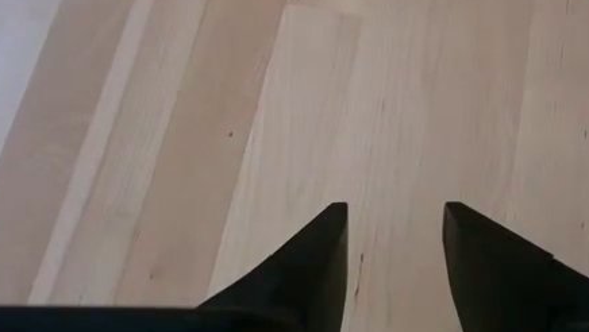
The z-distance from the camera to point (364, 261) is 0.220 m.
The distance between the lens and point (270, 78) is 0.249 m.
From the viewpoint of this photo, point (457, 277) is 0.093 m away.
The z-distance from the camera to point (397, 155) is 0.225 m.
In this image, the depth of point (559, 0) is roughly 0.220 m.
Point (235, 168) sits 0.244 m from the camera.
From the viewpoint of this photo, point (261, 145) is 0.243 m away.
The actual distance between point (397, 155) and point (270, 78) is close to 0.084 m.
